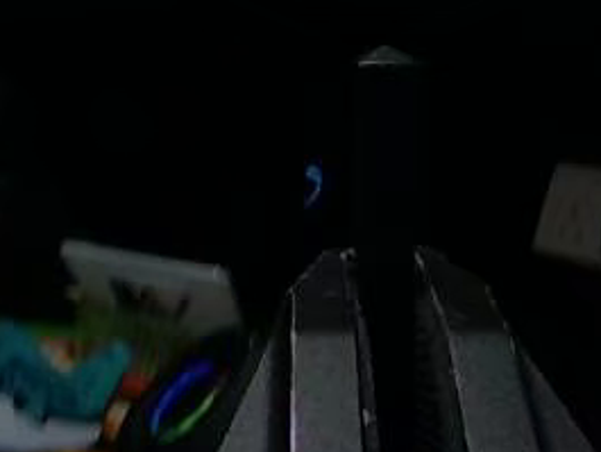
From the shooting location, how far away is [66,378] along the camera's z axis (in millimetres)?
967

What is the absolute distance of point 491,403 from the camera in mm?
80

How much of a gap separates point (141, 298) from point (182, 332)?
0.179 ft

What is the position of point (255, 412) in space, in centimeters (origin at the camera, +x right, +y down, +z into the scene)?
(-0.4, 1.6, 8.3)

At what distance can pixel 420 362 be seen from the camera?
0.09 meters

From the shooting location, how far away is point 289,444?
80 millimetres

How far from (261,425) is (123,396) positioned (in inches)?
36.68

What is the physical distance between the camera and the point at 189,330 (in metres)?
0.97

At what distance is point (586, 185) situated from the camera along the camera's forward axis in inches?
32.40

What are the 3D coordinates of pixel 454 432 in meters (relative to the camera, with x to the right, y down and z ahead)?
(0.013, 0.017, 0.079)

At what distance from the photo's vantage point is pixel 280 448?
0.257 ft

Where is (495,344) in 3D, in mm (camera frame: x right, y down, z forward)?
(18, 11, 86)

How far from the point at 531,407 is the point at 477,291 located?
1.5 centimetres

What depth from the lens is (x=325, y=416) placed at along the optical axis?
0.08 m

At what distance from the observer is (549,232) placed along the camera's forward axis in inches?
33.22
